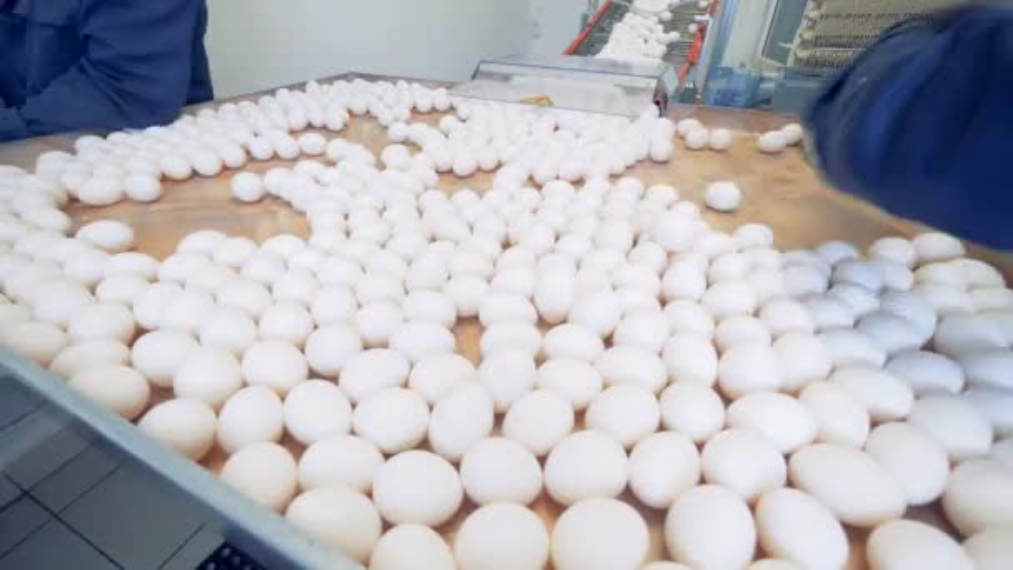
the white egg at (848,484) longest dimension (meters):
0.064
